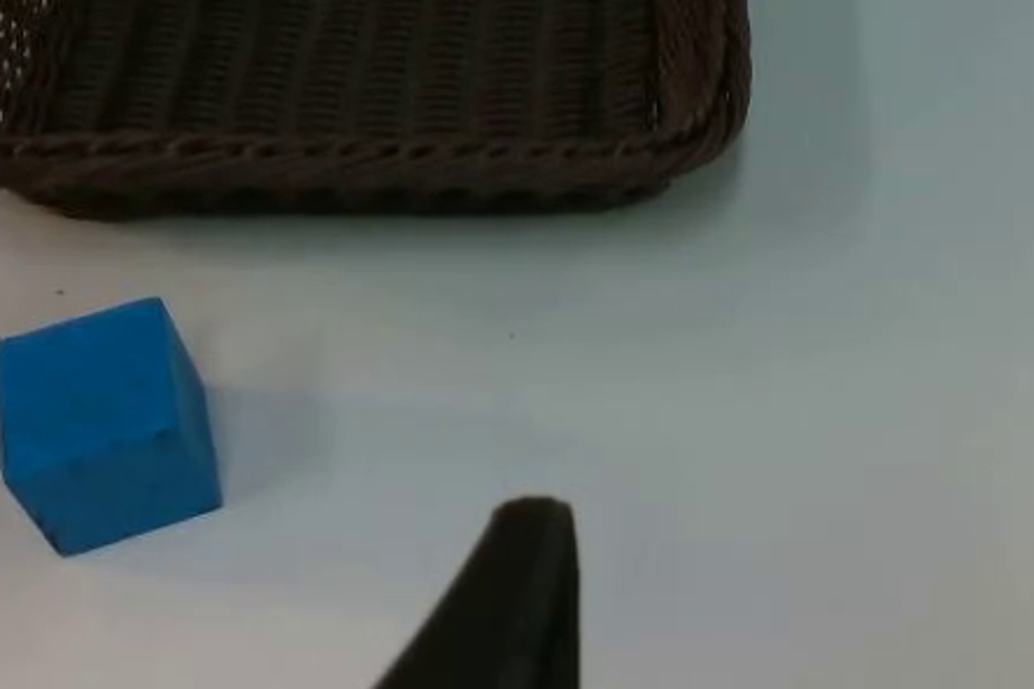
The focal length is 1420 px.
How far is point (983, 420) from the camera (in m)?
0.450
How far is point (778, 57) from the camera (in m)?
0.560
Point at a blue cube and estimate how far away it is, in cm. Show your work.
Pixel: (105, 429)
Edges: (70, 322), (132, 535)
Size in the image = √((132 - 70)² + (535 - 322)²) = 222 px
Actual size ≈ 6.7 cm
Depth = focal length × actual size / size in the image = 1420 × 6.7 / 222 = 42.9 cm
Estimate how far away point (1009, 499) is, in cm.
43.1
